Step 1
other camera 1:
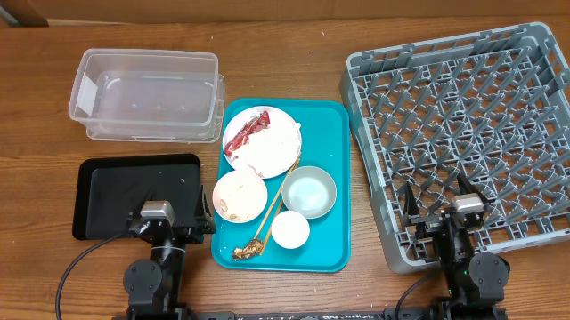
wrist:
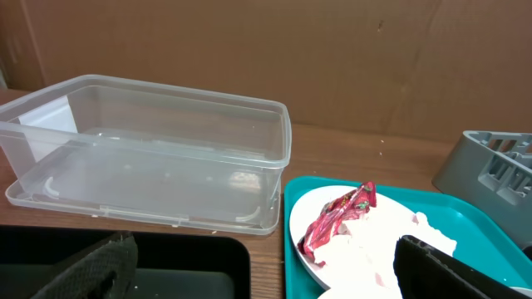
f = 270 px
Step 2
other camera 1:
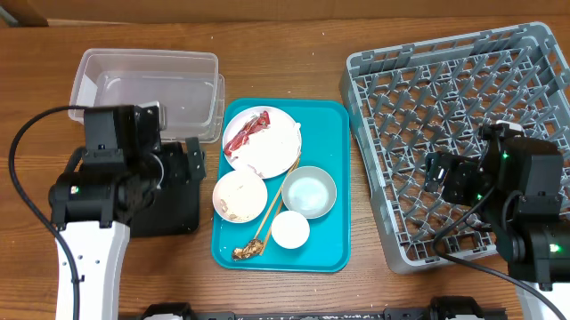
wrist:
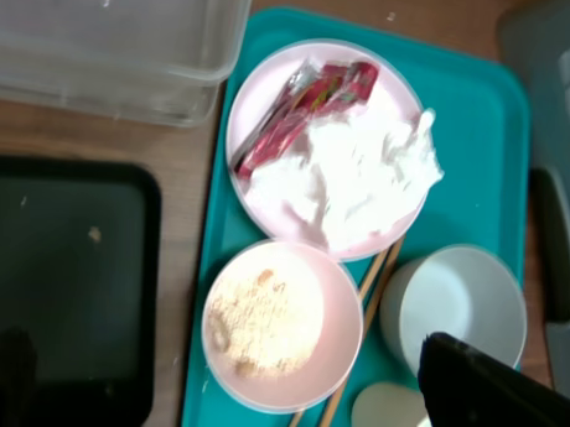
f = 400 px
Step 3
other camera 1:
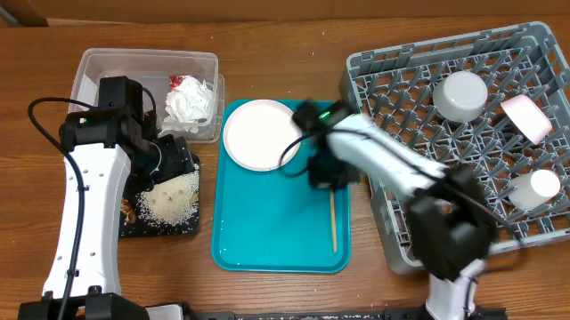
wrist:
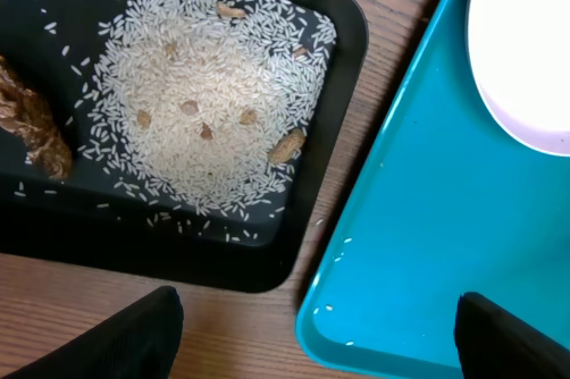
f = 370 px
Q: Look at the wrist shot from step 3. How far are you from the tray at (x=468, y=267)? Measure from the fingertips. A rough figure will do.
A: 10 inches
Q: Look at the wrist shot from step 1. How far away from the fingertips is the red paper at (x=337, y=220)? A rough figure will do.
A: 9 inches
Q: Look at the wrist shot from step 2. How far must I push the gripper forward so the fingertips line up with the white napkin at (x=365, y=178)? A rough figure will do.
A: 10 inches
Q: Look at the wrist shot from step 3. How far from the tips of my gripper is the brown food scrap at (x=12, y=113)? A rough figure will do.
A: 8 inches
